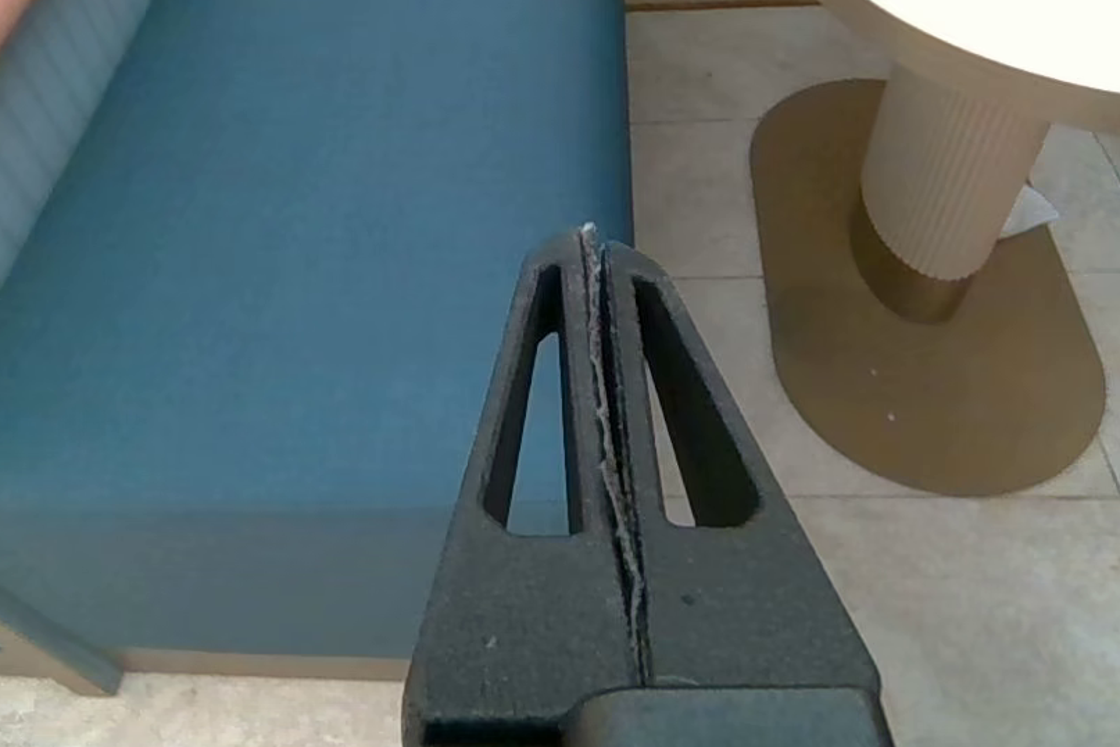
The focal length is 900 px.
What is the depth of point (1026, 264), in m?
1.14
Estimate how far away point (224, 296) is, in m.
0.66
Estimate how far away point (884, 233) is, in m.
1.07
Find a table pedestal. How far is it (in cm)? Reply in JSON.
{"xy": [936, 358], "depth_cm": 106.3}
